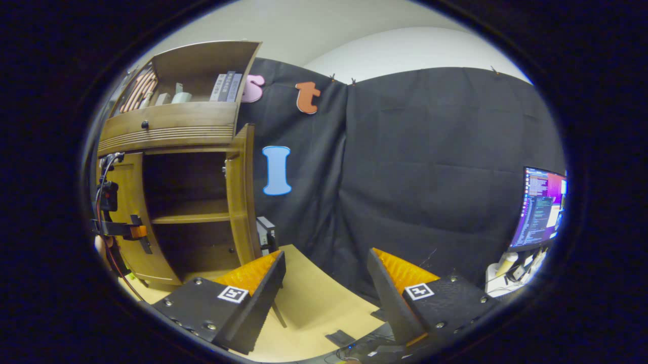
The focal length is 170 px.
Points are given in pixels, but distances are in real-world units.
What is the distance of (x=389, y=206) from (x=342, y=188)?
0.338m

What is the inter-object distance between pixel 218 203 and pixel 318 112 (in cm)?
81.9

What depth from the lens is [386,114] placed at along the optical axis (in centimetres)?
76.9

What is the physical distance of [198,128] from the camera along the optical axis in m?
0.290

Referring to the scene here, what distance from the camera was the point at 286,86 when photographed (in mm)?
806

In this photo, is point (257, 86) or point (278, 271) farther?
point (257, 86)

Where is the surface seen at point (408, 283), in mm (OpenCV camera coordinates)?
(54, 72, 76)

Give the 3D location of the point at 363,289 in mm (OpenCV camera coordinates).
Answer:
(258, 785, 851)

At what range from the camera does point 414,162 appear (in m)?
0.645

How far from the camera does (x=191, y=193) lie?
497 mm

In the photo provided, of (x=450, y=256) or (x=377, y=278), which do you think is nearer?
(x=377, y=278)

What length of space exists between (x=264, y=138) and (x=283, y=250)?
2.145ft

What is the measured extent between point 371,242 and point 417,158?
1.734 ft

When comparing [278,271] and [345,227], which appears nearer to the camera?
[278,271]

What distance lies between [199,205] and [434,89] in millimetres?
1173

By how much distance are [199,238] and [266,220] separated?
354 mm

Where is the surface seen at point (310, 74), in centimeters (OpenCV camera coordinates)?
(-10.3, -90.7, 89.8)

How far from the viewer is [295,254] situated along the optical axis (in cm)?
71.1

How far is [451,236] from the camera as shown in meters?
0.482

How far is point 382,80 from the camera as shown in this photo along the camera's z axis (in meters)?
0.783

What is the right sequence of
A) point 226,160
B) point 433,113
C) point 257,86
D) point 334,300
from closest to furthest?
point 226,160, point 334,300, point 433,113, point 257,86

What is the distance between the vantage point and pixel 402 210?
0.674 m

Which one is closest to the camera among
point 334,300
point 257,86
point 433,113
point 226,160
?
point 226,160
